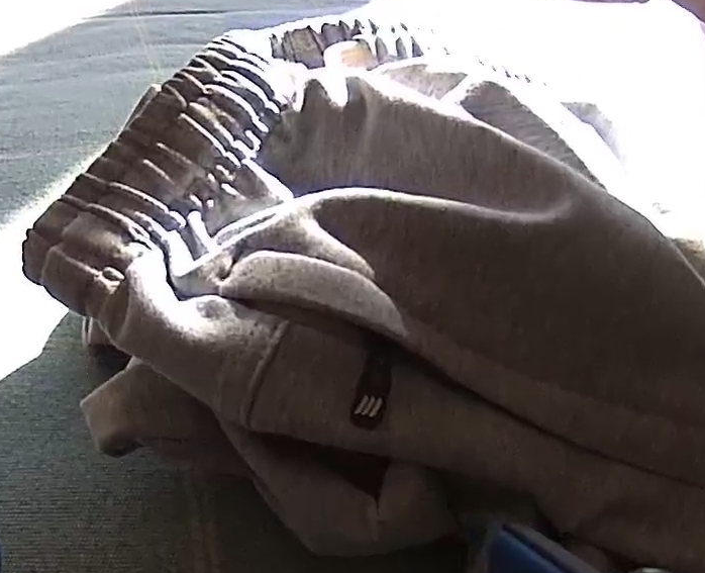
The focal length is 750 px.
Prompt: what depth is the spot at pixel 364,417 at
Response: It's about 6.7 in away.

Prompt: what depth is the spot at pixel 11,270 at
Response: It's about 11.1 in away.

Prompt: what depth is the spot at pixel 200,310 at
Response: It's about 7.1 in away.

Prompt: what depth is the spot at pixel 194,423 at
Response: It's about 7.3 in away.

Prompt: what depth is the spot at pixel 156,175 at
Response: It's about 8.2 in away.

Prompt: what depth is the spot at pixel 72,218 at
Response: It's about 7.8 in away.

